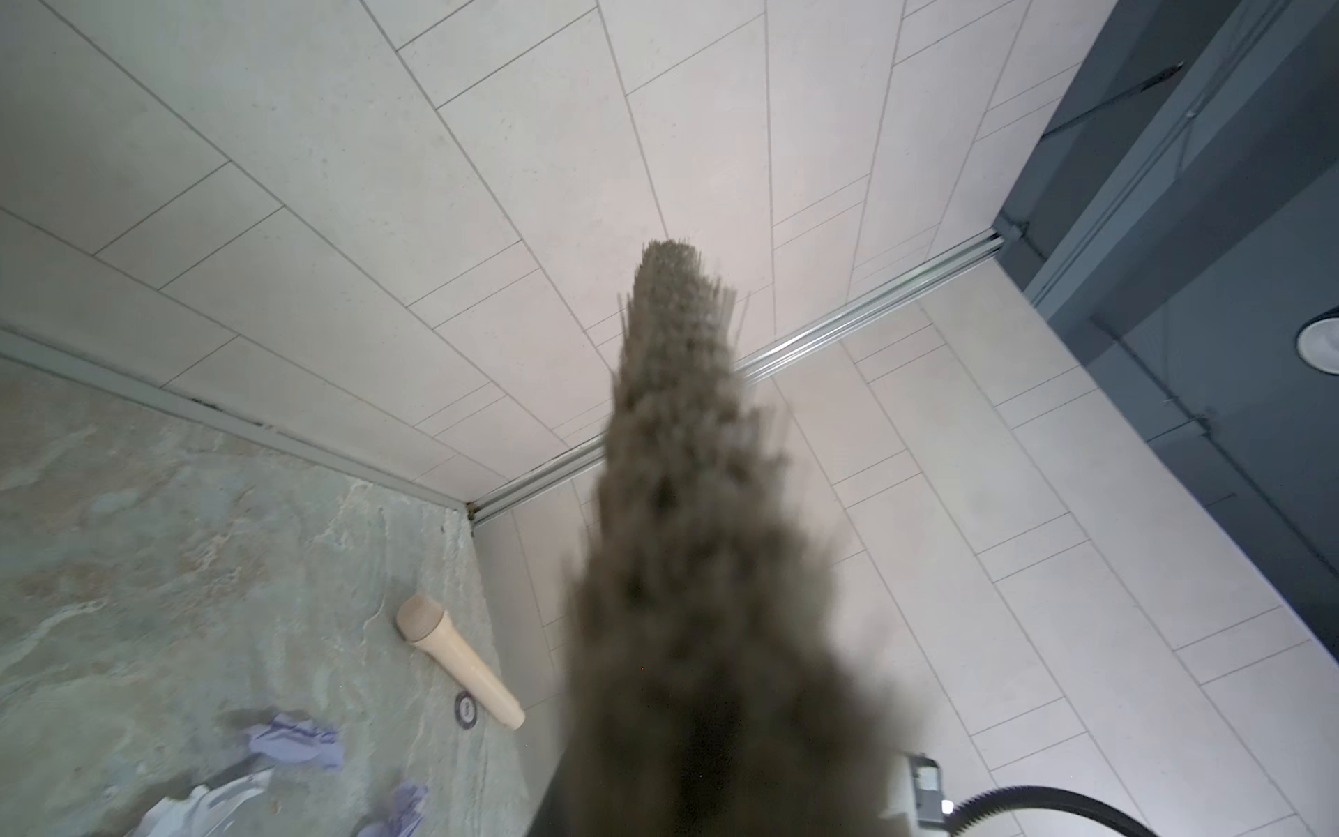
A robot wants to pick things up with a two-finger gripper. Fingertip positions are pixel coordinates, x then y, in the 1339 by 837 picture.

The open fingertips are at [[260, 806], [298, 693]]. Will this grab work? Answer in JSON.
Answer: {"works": false, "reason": "blocked"}

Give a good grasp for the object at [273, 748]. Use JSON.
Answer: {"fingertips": [[279, 788], [298, 707]]}

